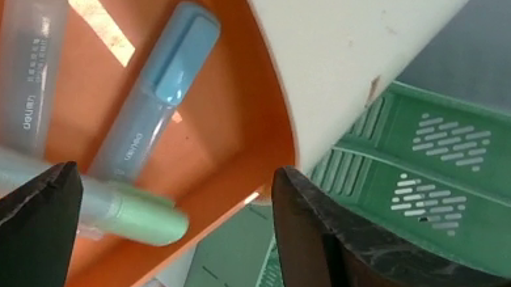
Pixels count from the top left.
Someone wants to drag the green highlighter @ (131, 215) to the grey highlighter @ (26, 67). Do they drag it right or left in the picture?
left
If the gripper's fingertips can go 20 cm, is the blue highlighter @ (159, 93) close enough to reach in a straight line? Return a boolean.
True
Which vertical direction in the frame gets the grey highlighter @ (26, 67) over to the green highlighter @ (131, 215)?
down
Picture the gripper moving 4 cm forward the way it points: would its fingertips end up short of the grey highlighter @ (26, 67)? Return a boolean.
True
